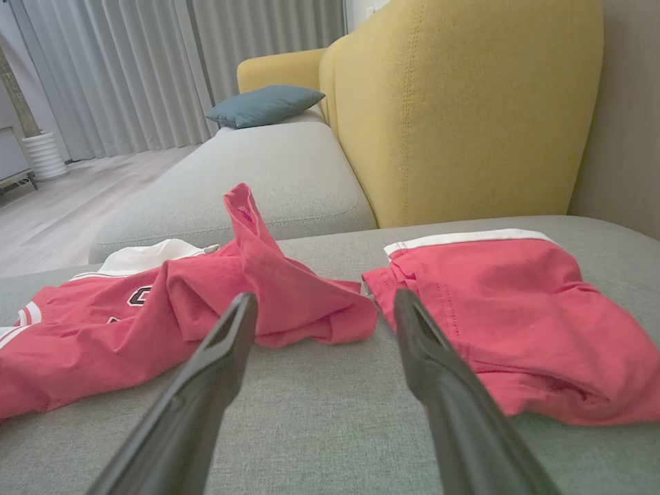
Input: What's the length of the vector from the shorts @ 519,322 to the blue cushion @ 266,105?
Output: 1.635 meters
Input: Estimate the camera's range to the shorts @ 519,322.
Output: 0.201 meters
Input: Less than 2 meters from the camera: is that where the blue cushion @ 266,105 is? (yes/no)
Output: yes
